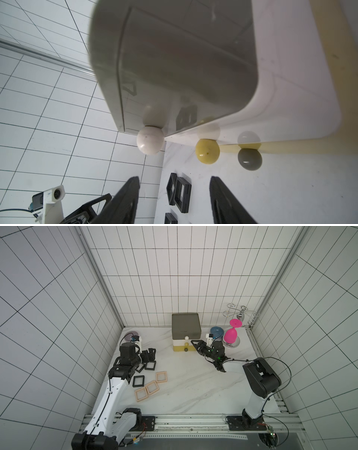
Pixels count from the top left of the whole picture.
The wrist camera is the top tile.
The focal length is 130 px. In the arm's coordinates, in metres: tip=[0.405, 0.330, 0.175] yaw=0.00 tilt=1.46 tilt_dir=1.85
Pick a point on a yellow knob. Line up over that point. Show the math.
Yellow knob: pixel (207, 151)
Where the gripper would land: (309, 206)
Error right in the image ~ -0.011 m
Error up in the image ~ 0.041 m
Image right, in the arm's axes = (cos(yaw), sin(yaw)) = (cos(0.00), sin(0.00)) = (1.000, 0.000)
Image up, in the arm's axes = (-sin(yaw), cos(yaw)) = (0.000, 1.000)
Move = error right * image right + error up * image up = -0.011 * (1.000, 0.000) + 0.041 * (0.000, 1.000) = (-0.011, 0.041) m
Goal = tip + move = (0.405, 0.330) + (-0.011, 0.041) = (0.394, 0.371) m
Length of the move = sqrt((-0.011)**2 + 0.041**2) = 0.042 m
Already lined up (within 0.02 m)? 0.042 >= 0.02, so no
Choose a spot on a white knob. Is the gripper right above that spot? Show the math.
White knob: pixel (150, 142)
Where the gripper would land: (309, 206)
Error right in the image ~ -0.011 m
Error up in the image ~ 0.035 m
Image right, in the arm's axes = (cos(yaw), sin(yaw)) = (cos(0.00), sin(0.00)) = (1.000, 0.000)
Image up, in the arm's axes = (-sin(yaw), cos(yaw)) = (0.000, 1.000)
Move = error right * image right + error up * image up = -0.011 * (1.000, 0.000) + 0.035 * (0.000, 1.000) = (-0.011, 0.035) m
Goal = tip + move = (0.405, 0.330) + (-0.011, 0.035) = (0.394, 0.365) m
Length of the move = sqrt((-0.011)**2 + 0.035**2) = 0.037 m
Lined up (within 0.02 m)? 0.037 >= 0.02, so no
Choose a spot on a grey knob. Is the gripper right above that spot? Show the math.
Grey knob: pixel (250, 159)
Where the gripper would land: (309, 206)
Error right in the image ~ -0.011 m
Error up in the image ~ 0.045 m
Image right, in the arm's axes = (cos(yaw), sin(yaw)) = (cos(0.00), sin(0.00)) = (1.000, 0.000)
Image up, in the arm's axes = (-sin(yaw), cos(yaw)) = (0.000, 1.000)
Move = error right * image right + error up * image up = -0.011 * (1.000, 0.000) + 0.045 * (0.000, 1.000) = (-0.011, 0.045) m
Goal = tip + move = (0.405, 0.330) + (-0.011, 0.045) = (0.394, 0.375) m
Length of the move = sqrt((-0.011)**2 + 0.045**2) = 0.046 m
Lined up (within 0.02 m)? 0.046 >= 0.02, so no
